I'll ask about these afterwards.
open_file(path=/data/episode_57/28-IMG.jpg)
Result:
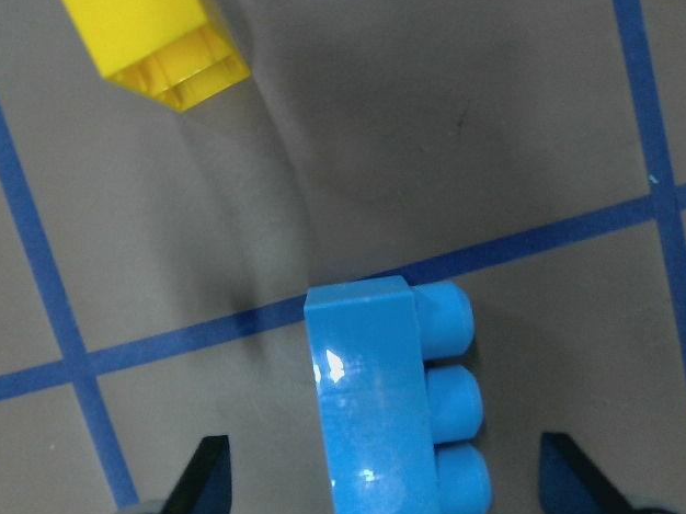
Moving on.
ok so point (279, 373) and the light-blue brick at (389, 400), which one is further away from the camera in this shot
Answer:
point (279, 373)
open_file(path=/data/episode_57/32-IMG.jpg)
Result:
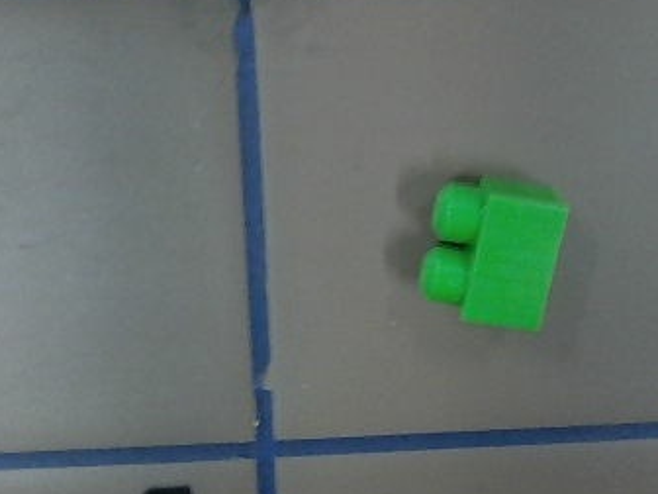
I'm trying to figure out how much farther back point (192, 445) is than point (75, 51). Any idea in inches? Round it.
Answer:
3
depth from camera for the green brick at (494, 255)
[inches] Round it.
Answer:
16
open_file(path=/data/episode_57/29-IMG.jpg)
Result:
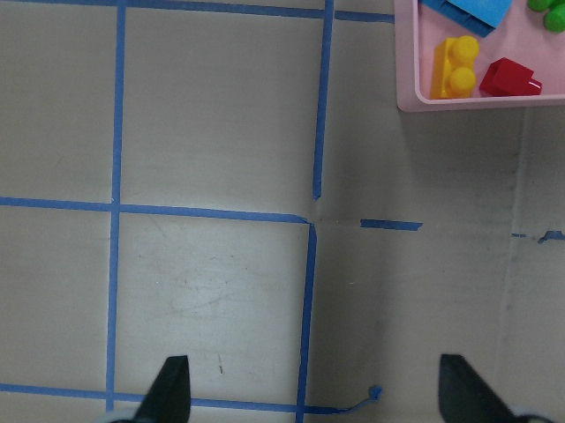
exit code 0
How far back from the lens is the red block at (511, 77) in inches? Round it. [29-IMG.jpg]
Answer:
17
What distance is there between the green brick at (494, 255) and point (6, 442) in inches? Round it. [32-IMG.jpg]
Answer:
11
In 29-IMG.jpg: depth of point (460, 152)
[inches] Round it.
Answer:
19
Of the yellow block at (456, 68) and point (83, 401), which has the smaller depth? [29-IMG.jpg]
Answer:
yellow block at (456, 68)
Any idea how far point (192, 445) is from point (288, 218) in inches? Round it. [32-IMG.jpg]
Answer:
5
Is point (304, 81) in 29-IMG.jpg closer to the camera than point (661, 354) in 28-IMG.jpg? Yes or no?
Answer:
no
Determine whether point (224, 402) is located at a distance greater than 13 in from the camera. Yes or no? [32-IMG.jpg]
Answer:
yes
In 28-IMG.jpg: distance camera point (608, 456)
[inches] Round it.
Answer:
7
